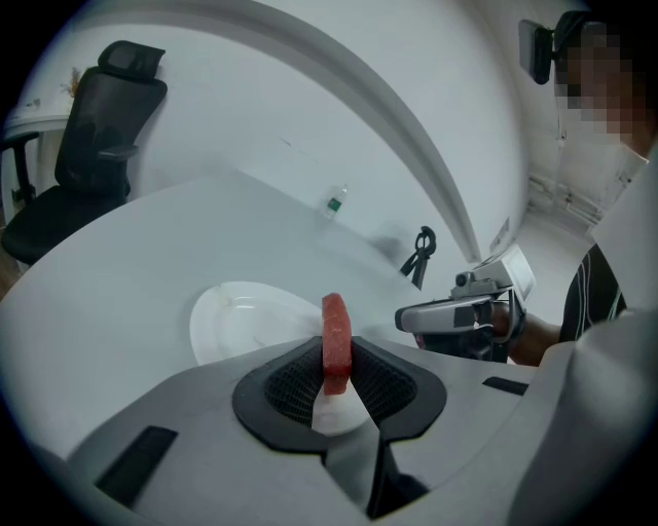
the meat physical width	0.7in
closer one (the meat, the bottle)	The meat
